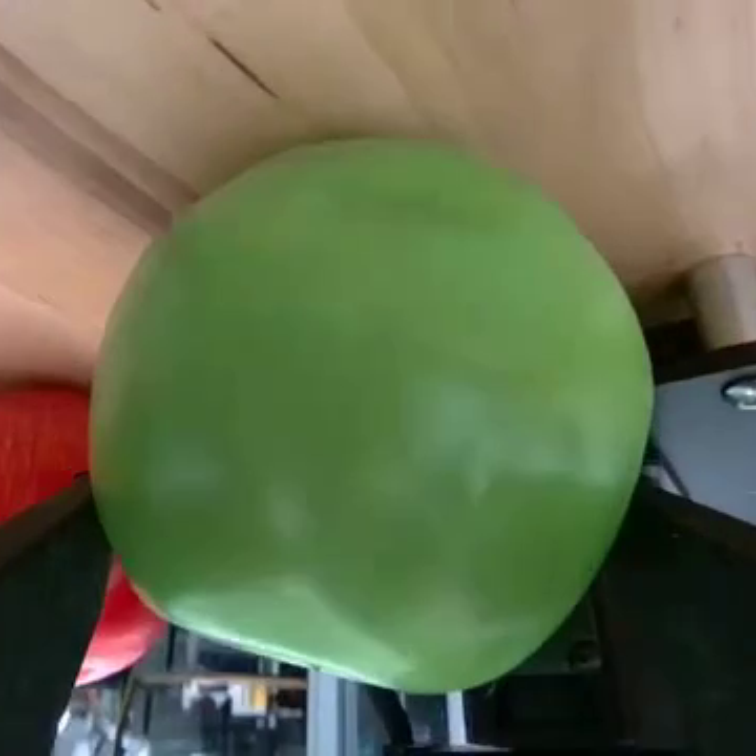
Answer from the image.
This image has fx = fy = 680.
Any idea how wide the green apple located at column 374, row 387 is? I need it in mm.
68 millimetres
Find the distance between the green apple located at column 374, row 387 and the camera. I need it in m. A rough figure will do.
0.07 metres
